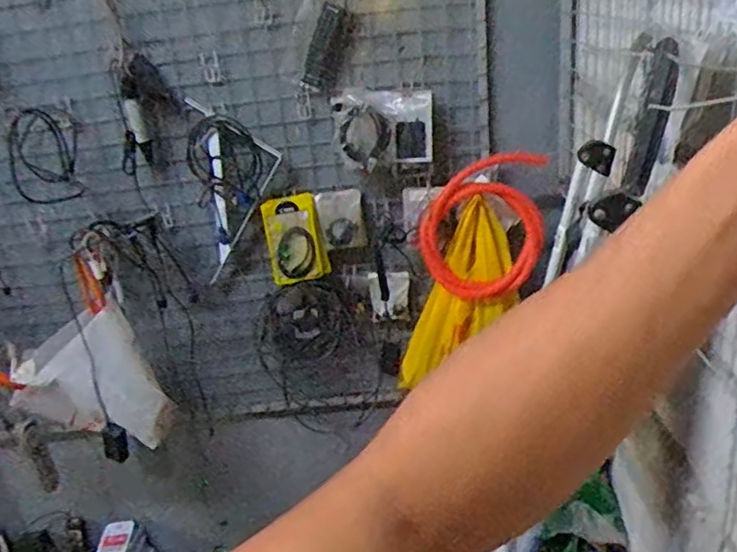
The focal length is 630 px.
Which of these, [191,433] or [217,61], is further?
[191,433]

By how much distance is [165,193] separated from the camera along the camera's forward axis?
1319 millimetres

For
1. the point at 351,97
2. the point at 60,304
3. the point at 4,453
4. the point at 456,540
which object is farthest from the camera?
the point at 4,453

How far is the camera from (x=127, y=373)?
1406mm

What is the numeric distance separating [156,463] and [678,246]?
161.8 cm

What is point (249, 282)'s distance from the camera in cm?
146.7

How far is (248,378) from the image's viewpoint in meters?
1.597

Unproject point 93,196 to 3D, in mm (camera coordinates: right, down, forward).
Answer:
(-553, -161, 1265)

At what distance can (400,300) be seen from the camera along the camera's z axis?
1.544 metres

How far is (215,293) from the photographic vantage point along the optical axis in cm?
145.9

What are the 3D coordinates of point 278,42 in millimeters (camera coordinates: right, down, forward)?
(-186, -481, 1293)

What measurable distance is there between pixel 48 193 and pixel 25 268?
176 mm

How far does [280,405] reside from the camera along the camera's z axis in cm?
165.4

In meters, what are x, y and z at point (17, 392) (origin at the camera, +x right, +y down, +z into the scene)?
(-0.696, 0.232, 1.247)

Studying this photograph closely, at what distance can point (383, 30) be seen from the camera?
130.0 centimetres

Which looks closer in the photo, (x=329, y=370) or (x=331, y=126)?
(x=331, y=126)

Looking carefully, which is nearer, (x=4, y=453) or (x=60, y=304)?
(x=60, y=304)

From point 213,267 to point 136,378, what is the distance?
0.301m

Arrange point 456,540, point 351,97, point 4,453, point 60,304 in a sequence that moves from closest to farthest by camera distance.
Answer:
1. point 456,540
2. point 351,97
3. point 60,304
4. point 4,453

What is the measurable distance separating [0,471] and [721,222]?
1.752 metres

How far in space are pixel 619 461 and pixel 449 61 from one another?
0.897 meters

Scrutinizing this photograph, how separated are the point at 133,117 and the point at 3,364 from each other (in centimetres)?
57.9

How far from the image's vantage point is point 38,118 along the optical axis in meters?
1.108
